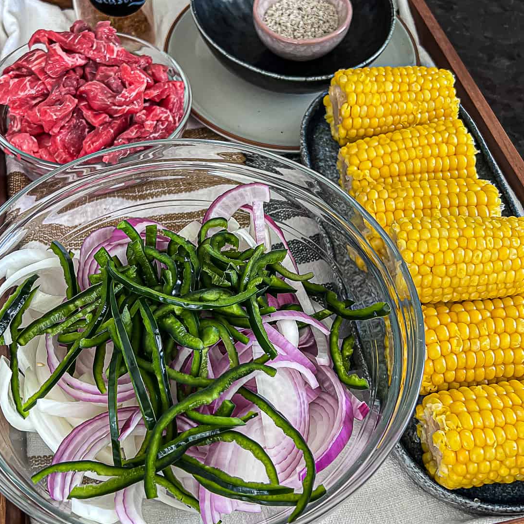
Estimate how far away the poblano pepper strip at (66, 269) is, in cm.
33.9
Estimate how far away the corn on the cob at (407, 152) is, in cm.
43.9
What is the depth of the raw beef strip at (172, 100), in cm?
46.4
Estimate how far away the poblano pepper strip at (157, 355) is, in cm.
29.5
